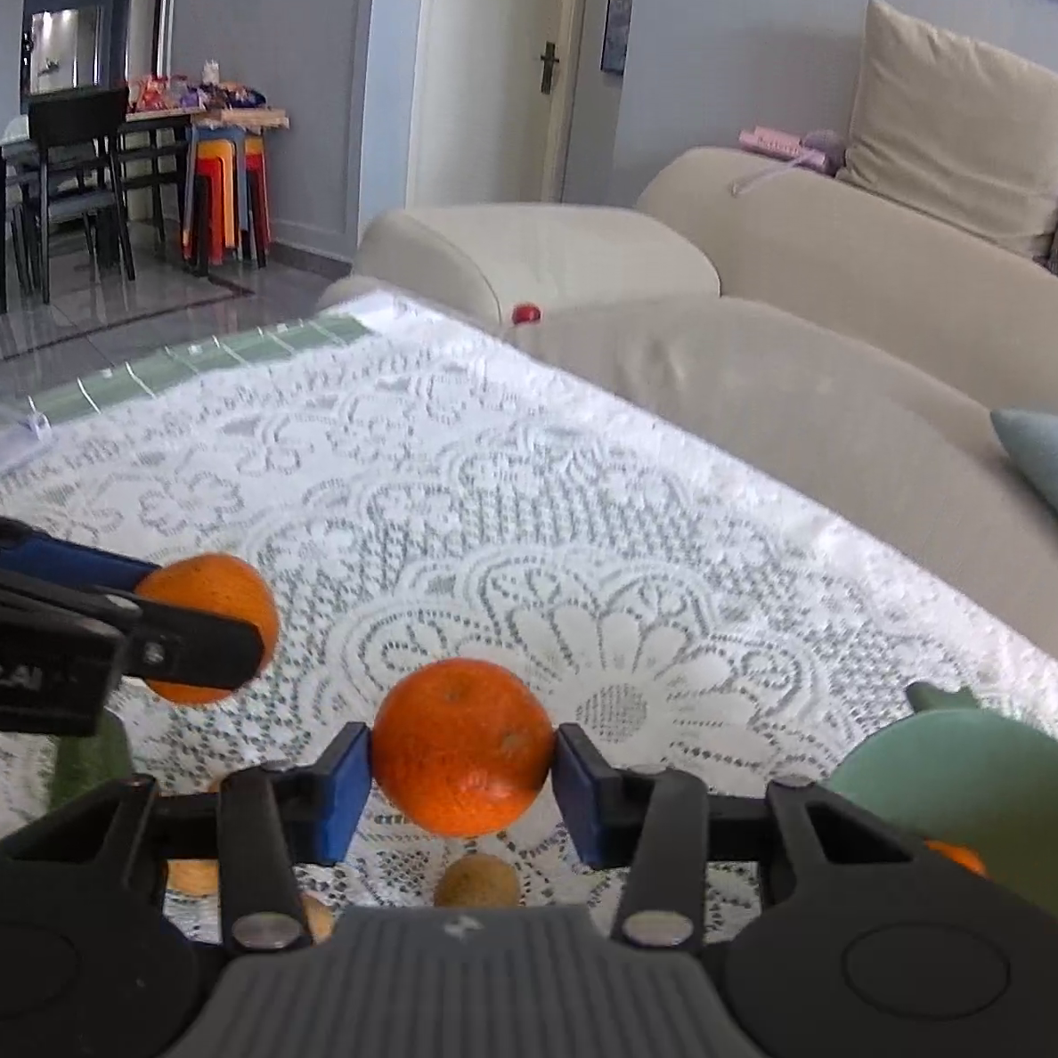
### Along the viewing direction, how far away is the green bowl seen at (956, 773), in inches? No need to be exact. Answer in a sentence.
The distance between the lens and the green bowl seen at (956, 773) is 7 in.

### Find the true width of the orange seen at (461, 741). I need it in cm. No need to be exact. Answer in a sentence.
The orange seen at (461, 741) measures 4 cm across.

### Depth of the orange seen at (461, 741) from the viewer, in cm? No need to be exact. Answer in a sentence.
The camera sees the orange seen at (461, 741) at a depth of 13 cm.

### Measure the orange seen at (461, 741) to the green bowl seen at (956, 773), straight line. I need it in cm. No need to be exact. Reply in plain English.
Straight-line distance, the orange seen at (461, 741) to the green bowl seen at (956, 773): 19 cm.

